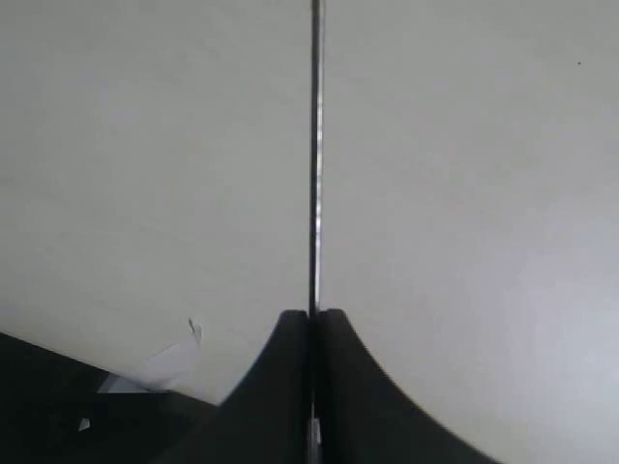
Query: In this picture, how far from the camera is the surface at (110, 314)?
Result: 25.2 cm
Query: What distance is the metal skewer at (316, 145) from the camera at?
Result: 26.1 cm
Query: Estimate depth: the surface at (367, 219).
Result: 26.9 cm
Query: Can you tell how far the surface at (194, 293) is from the camera?
Result: 25.8 cm
Query: The surface at (571, 281) is how far from the camera?
Result: 29.2 cm
